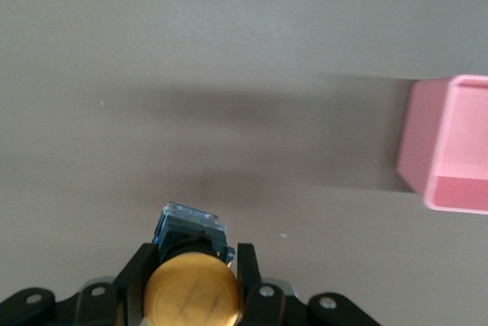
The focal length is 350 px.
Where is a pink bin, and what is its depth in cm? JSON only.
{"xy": [453, 145], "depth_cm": 33.8}
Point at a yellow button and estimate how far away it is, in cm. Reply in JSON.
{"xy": [192, 306], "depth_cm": 13.5}
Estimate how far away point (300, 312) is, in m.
0.112
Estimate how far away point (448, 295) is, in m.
0.376
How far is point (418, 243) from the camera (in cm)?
36.4
